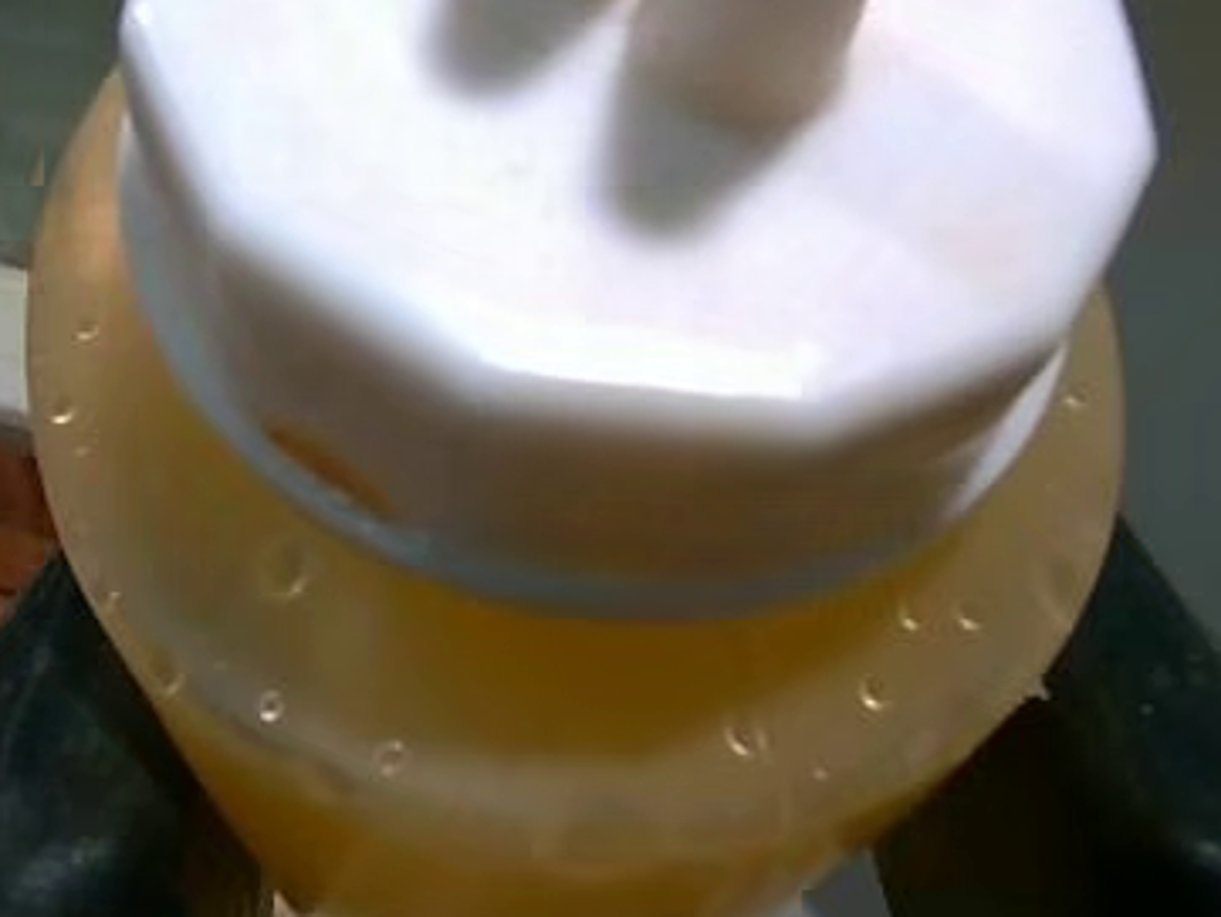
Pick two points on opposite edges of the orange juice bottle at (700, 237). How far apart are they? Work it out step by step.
True span ~ 5.2 cm
Edges: (61, 539), (1126, 37)
Span in pixels = sqrt((1126 - 61)**2 + (539 - 37)**2) = 1177 px
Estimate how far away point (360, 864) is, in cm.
6.1
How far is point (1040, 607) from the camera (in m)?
0.060
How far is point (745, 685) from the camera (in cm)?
5.8
